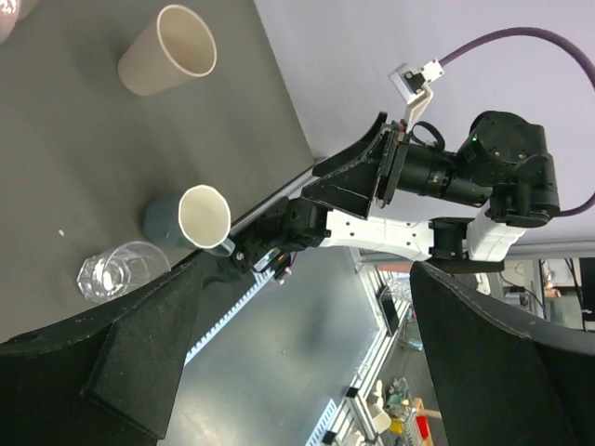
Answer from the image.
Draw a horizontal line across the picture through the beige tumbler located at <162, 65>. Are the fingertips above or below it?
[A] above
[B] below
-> B
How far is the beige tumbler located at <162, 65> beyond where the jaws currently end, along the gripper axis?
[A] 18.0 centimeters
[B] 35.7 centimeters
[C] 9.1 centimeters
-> B
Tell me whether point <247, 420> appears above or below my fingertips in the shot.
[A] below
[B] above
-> A
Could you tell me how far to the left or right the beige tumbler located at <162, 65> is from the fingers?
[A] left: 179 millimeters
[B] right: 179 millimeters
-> A
